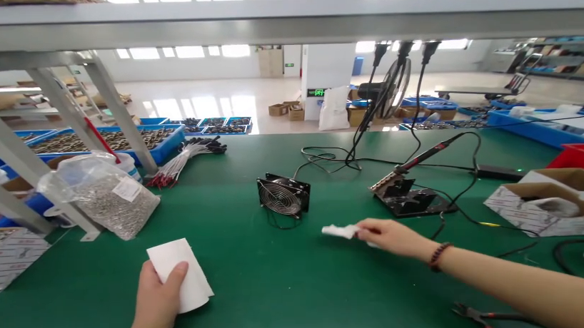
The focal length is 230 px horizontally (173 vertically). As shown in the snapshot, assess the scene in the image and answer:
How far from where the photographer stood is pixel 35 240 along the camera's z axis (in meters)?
0.409

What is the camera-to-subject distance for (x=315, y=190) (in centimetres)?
70.7

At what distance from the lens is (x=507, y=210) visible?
54.3cm

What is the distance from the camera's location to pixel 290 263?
404 millimetres

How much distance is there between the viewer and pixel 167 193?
2.080ft

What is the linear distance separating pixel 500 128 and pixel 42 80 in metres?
1.635

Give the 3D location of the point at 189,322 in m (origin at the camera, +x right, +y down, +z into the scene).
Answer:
(-0.152, 0.310, 0.283)

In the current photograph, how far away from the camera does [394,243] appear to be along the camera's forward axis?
35.2 centimetres

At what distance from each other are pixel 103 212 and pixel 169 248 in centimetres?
22.8

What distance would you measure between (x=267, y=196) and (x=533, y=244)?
1.773 ft

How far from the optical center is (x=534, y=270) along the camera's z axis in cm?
27.1

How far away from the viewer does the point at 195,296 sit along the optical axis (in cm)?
29.6

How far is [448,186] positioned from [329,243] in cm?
43.9

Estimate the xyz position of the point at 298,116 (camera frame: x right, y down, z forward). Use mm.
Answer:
(88, -963, 3868)

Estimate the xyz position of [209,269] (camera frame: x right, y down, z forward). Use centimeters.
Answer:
(-15.5, 26.2, 38.4)

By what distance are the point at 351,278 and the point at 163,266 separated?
31.7 centimetres

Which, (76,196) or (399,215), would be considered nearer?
(76,196)

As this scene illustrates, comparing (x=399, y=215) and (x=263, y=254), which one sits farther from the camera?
(x=399, y=215)

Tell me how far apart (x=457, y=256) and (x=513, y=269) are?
5.5 centimetres

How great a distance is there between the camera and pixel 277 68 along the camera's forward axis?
843.0 centimetres
